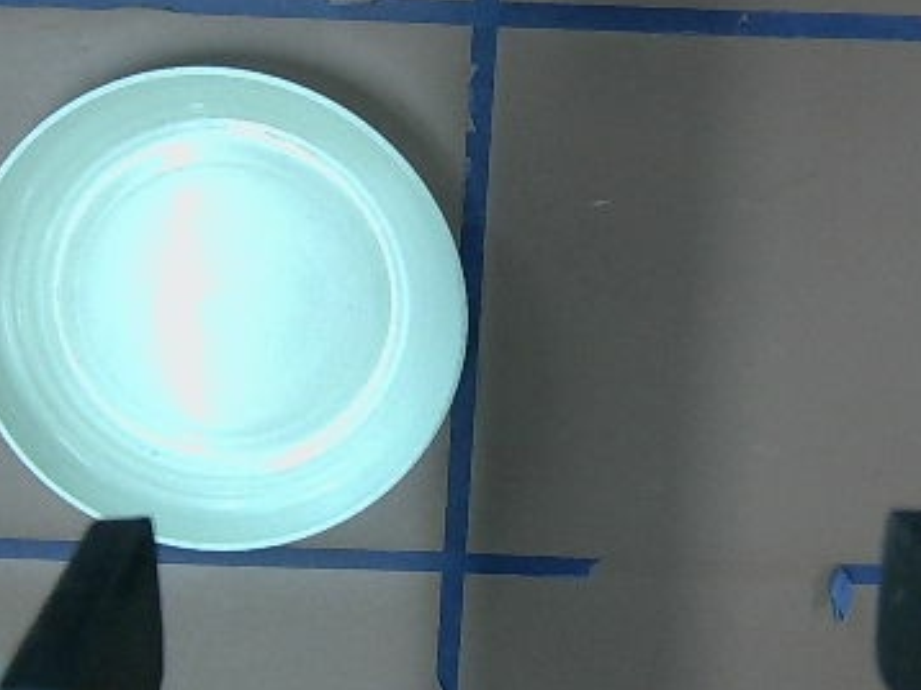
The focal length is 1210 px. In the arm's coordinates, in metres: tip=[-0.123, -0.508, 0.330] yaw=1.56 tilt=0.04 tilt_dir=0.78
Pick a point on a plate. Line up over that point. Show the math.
Plate: at (212, 292)
Going straight down, the gripper lands at: (456, 163)
Error right in the picture ≈ -0.099 m
Error up in the picture ≈ -0.050 m
Picture right, in the arm's axes = (cos(yaw), sin(yaw)) = (cos(1.56), sin(1.56)) = (0.011, 1.000)
Picture up, in the arm's axes = (-sin(yaw), cos(yaw)) = (-1.000, 0.011)
Move = error right × picture right + error up × picture up = -0.099 × (0.011, 1.000) + (-0.050) × (-1.000, 0.011) = (0.049, -0.100) m
Goal = tip + move = (-0.123, -0.508) + (0.049, -0.100) = (-0.074, -0.608) m
Length of the move = √(0.049² + (-0.100)²) = 0.111 m
Lined up before moving (within 0.02 m)? 0.111 ≥ 0.02, so no
